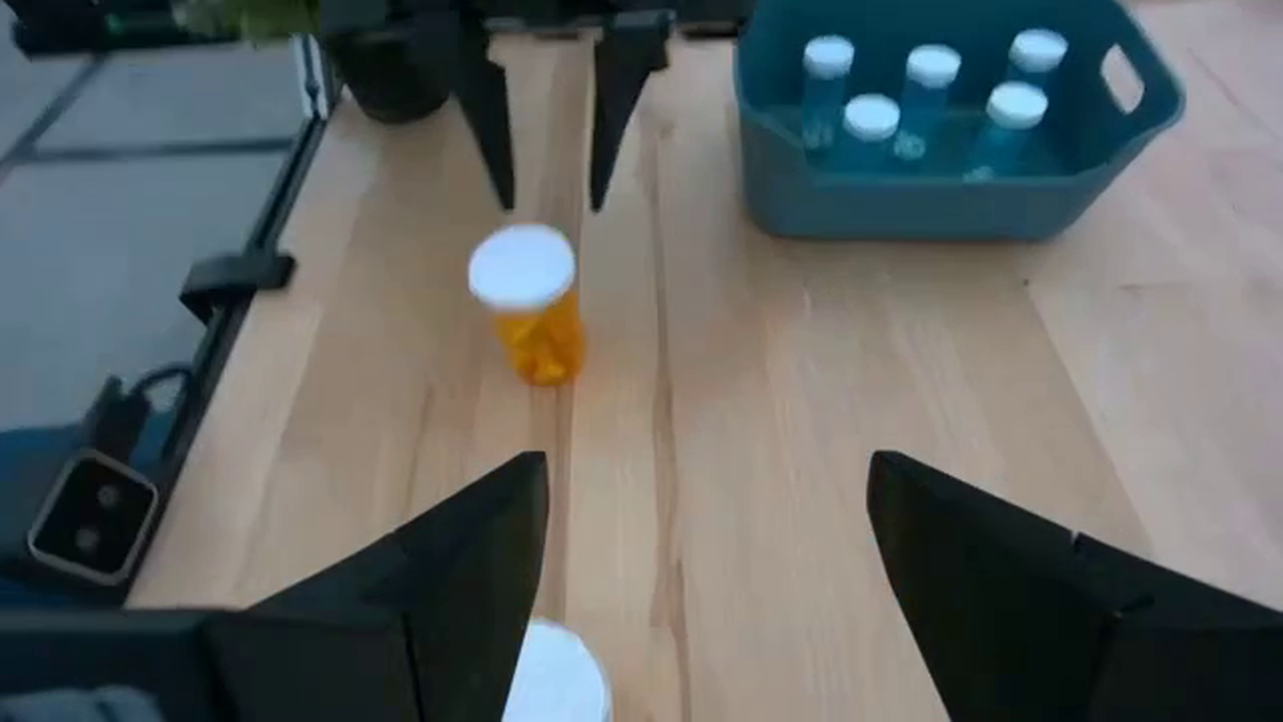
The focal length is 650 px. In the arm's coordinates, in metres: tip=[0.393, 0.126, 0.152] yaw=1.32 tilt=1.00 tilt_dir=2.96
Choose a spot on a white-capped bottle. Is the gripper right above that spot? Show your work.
White-capped bottle: pixel (830, 51)
Going straight down, the gripper lands at: (713, 672)
Error right in the picture ~ 0.083 m
Error up in the picture ~ 0.302 m
Picture right, in the arm's axes = (cos(yaw), sin(yaw)) = (cos(1.32), sin(1.32)) = (0.248, 0.969)
Picture up, in the arm's axes = (-sin(yaw), cos(yaw)) = (-0.969, 0.248)
Move = error right * picture right + error up * picture up = 0.083 * (0.248, 0.969) + 0.302 * (-0.969, 0.248) = (-0.272, 0.155) m
Goal = tip + move = (0.393, 0.126) + (-0.272, 0.155) = (0.121, 0.281) m
Length of the move = sqrt((-0.272)**2 + 0.155**2) = 0.313 m
Lined up (within 0.02 m)? 0.313 >= 0.02, so no
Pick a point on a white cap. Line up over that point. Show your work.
White cap: pixel (524, 259)
Going straight down, the gripper lands at: (713, 672)
Error right in the picture ~ -0.071 m
Error up in the picture ~ 0.148 m
Picture right, in the arm's axes = (cos(yaw), sin(yaw)) = (cos(1.32), sin(1.32)) = (0.248, 0.969)
Picture up, in the arm's axes = (-sin(yaw), cos(yaw)) = (-0.969, 0.248)
Move = error right * picture right + error up * picture up = -0.071 * (0.248, 0.969) + 0.148 * (-0.969, 0.248) = (-0.161, -0.032) m
Goal = tip + move = (0.393, 0.126) + (-0.161, -0.032) = (0.232, 0.094) m
Length of the move = sqrt((-0.161)**2 + (-0.032)**2) = 0.164 m
Lined up already (within 0.02 m)? 0.164 >= 0.02, so no
